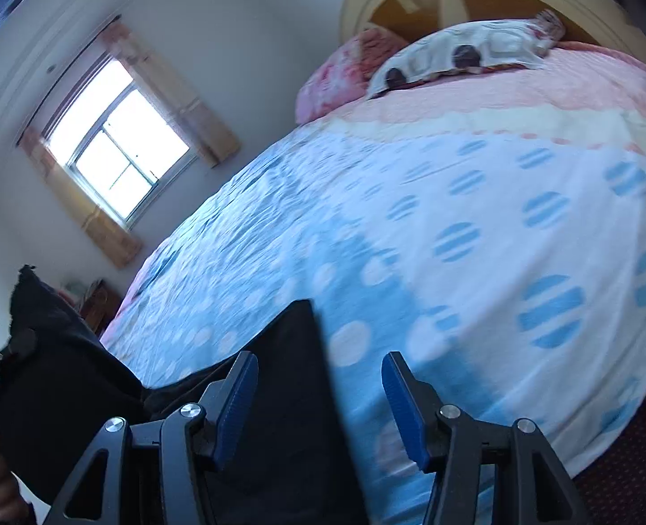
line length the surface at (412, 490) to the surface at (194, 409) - 9.9cm
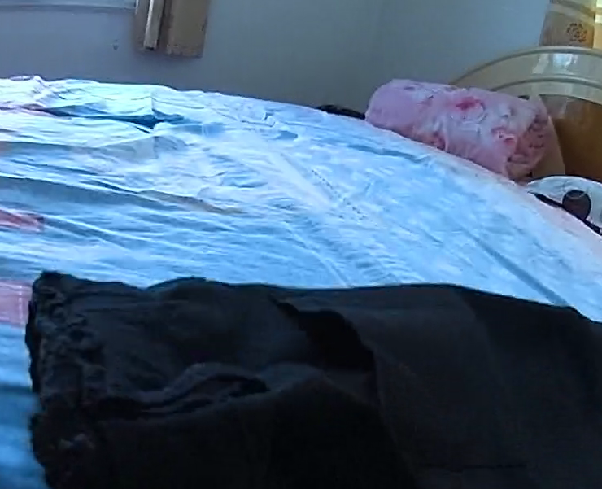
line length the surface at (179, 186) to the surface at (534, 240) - 54.0cm
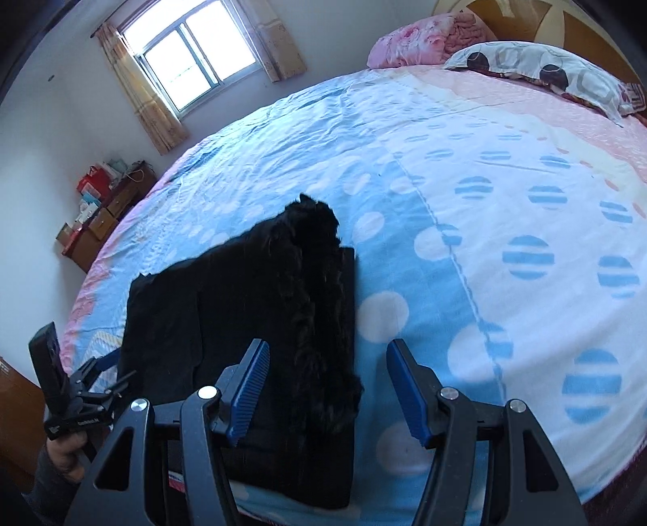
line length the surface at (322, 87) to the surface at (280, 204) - 97.5cm
